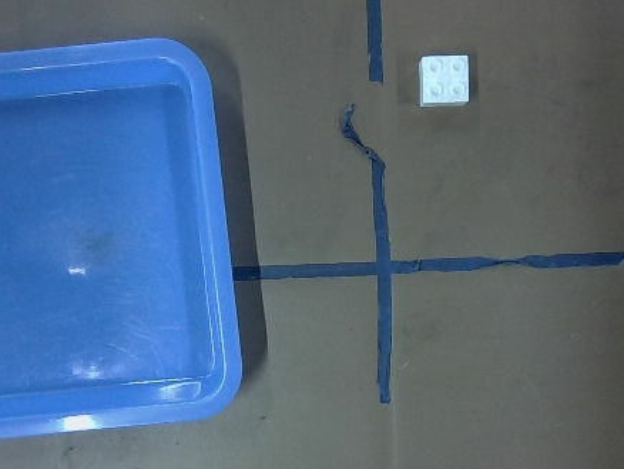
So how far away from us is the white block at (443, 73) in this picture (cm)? 45.5cm
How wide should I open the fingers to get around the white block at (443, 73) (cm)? 3.2cm
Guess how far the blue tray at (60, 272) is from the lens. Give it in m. 0.487m
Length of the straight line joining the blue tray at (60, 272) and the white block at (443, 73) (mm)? 311mm
